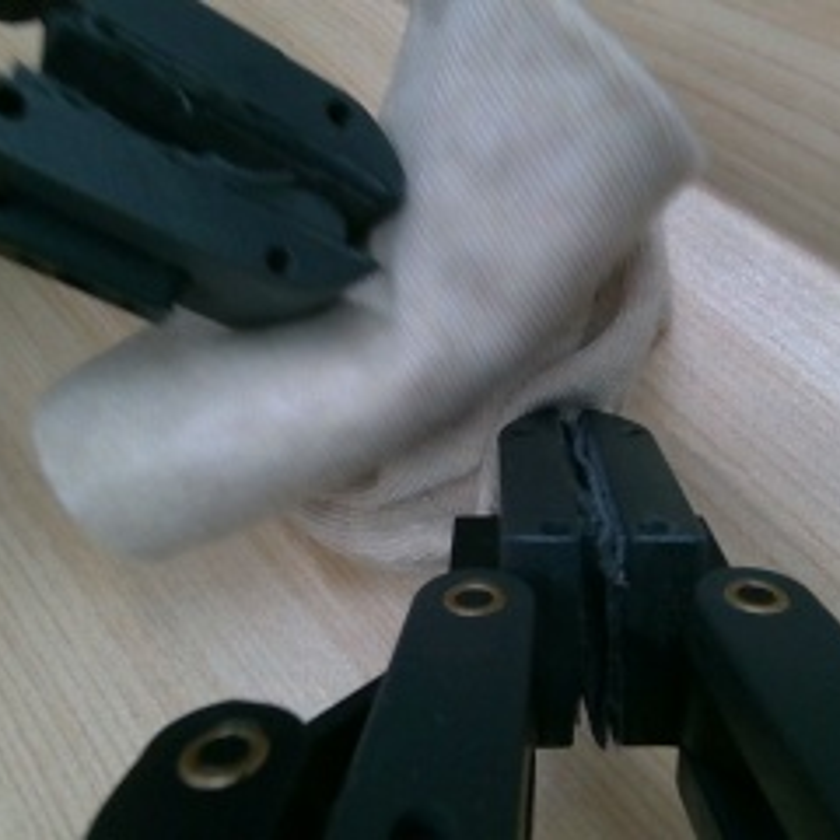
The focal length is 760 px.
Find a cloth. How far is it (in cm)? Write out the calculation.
Position in the image: (320, 418)
Opposite edges: (199, 542), (640, 68)
Size in the image = √((640 - 199)² + (542 - 68)²) = 647 px
Real size ≈ 7.4 cm
Depth = focal length · real size / size in the image = 760 · 7.4 / 647 = 8.7 cm
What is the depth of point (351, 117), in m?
0.086
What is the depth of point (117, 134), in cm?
7.3
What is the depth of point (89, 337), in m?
0.144
